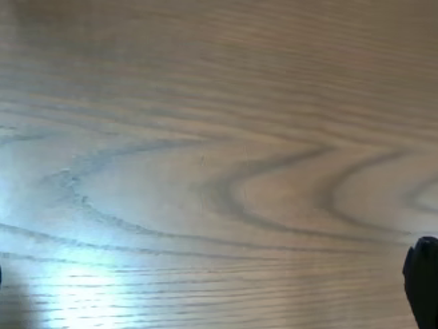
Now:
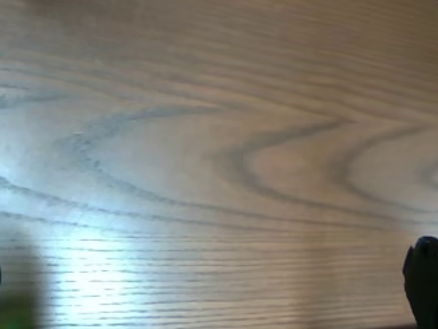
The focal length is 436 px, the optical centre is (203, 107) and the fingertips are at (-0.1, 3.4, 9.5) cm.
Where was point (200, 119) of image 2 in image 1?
[185, 152]
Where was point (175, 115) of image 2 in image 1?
[160, 149]
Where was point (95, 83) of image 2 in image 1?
[80, 120]
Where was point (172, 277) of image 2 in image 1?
[163, 310]
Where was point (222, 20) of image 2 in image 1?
[202, 55]
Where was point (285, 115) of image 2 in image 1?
[267, 145]
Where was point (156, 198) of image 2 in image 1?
[144, 231]
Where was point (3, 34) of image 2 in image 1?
out of view
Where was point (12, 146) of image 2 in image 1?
[0, 185]
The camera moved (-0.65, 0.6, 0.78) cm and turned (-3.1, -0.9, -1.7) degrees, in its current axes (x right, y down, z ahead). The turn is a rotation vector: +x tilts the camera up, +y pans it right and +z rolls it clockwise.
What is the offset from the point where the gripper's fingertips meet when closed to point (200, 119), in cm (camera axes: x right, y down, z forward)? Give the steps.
In image 1: (185, 152)
Lens distortion: small
Corrected for the turn = (185, 152) rotated by (3.1, 0.9, 1.7) degrees = (191, 128)
Parallax in x = 191 - 200 = -9 px, too small to triangulate
Depth by eye ≈ 30.6 cm
Right of the camera = (x - centre x) * depth / focal length = (200 - 203) * 30.6 / 436 = -0.2 cm
Down from the camera = (y - centre y) * depth / focal length = (119 - 107) * 30.6 / 436 = 0.8 cm
Offset = (right, down, depth) - fingertips = (-0.2, 0.8, 30.6) - (-0.1, 3.4, 9.5) = (-0.1, -2.6, 21.1) cm
Would closing now pinch that exact spot? no
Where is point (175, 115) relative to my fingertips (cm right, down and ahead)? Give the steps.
In image 1: (160, 149)
Lens distortion: small
Corrected for the turn = (160, 149) rotated by (3.1, 0.9, 1.7) degrees = (166, 124)
Parallax in x = 166 - 175 = -9 px, too small to triangulate
Depth by eye ≈ 29.9 cm
Right of the camera = (x - centre x) * depth / focal length = (175 - 203) * 29.9 / 436 = -1.9 cm
Down from the camera = (y - centre y) * depth / focal length = (115 - 107) * 29.9 / 436 = 0.5 cm
Offset = (right, down, depth) - fingertips = (-1.9, 0.5, 29.9) - (-0.1, 3.4, 9.5) = (-1.8, -2.9, 20.4) cm
Would closing now pinch that exact spot? no
